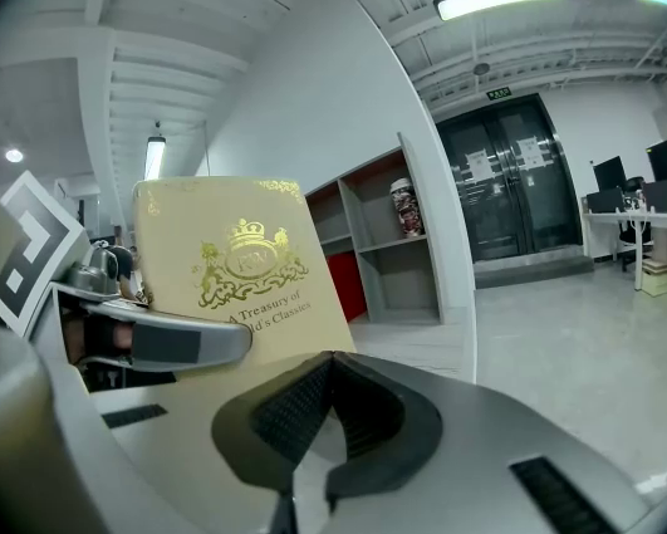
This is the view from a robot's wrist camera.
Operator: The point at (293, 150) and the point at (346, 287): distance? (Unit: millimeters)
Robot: around 777 millimeters
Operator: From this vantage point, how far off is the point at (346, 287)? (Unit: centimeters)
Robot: around 75.5 centimeters
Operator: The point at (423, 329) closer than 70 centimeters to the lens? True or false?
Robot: true
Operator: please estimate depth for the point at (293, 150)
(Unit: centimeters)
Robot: around 91.2 centimeters
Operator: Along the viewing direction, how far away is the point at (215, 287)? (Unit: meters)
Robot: around 0.131 meters
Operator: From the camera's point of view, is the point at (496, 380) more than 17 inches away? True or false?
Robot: true
